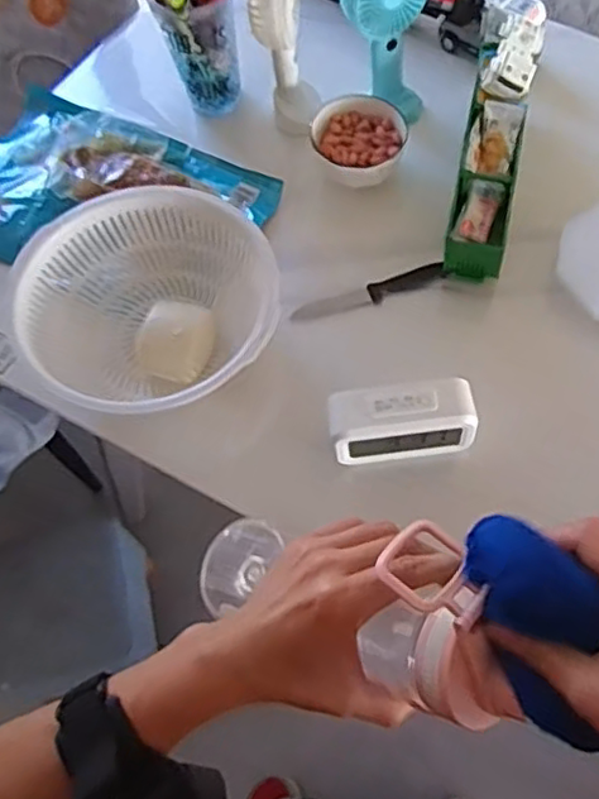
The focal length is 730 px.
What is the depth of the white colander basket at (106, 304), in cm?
75.1
